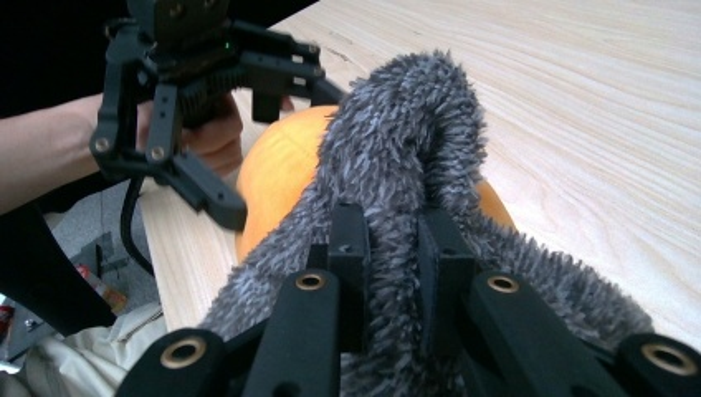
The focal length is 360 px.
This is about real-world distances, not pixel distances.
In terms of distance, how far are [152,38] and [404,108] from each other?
153 mm

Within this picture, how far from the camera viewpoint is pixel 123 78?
0.177 meters

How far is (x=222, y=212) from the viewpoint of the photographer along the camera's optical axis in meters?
0.154

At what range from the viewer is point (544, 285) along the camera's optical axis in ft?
0.297

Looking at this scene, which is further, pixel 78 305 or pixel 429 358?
pixel 78 305

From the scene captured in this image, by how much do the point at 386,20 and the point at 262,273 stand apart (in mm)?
433

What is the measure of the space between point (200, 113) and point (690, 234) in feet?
0.912

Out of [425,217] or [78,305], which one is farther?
[78,305]

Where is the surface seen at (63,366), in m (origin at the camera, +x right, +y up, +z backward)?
(-0.271, -0.159, -0.338)

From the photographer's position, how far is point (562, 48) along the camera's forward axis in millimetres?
318

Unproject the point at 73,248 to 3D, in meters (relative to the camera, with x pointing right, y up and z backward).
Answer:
(-1.093, -0.200, -1.409)

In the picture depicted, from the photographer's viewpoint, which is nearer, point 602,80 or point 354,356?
point 354,356

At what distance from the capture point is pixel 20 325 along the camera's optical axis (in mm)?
1196

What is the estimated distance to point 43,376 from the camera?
0.327 meters

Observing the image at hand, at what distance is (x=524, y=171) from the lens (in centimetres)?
24.5

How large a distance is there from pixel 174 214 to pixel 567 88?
345mm

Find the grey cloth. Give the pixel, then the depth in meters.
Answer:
(414, 166), 0.091 meters

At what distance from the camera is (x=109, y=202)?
1548 mm
